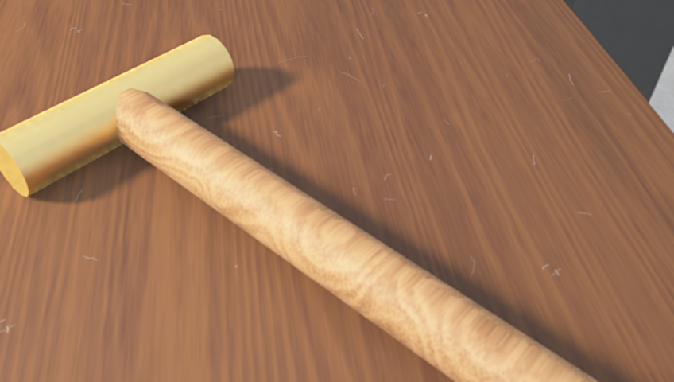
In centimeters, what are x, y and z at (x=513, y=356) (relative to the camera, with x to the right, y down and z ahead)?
(5.2, 4.9, 19.8)

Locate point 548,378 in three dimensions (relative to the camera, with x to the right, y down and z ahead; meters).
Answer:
(0.061, 0.054, 0.192)

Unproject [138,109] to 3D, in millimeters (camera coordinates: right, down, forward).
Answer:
(-83, -34, 279)

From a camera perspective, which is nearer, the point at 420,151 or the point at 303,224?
the point at 303,224

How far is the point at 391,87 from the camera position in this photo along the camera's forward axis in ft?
1.119

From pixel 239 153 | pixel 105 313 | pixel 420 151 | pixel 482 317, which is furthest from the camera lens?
pixel 420 151

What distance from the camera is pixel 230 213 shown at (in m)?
0.252

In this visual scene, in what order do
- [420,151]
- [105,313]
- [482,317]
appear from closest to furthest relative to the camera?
[482,317]
[105,313]
[420,151]

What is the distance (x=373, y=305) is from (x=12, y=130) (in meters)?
0.159

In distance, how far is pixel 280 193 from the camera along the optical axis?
0.244 m

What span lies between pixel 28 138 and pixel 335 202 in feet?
0.409

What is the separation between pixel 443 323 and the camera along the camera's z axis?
207 millimetres

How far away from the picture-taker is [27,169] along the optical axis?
0.852ft

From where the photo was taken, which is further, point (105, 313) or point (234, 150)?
point (234, 150)

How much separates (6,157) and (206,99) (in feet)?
0.323

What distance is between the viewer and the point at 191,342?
8.91 inches

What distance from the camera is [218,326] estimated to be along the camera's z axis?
231 millimetres

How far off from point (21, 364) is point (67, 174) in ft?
0.305

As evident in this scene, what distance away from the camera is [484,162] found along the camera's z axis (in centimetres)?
30.1

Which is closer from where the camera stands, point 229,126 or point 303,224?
point 303,224

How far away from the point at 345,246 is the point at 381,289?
20 millimetres

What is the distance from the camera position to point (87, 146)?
27.6 cm

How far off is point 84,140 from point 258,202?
0.279 feet
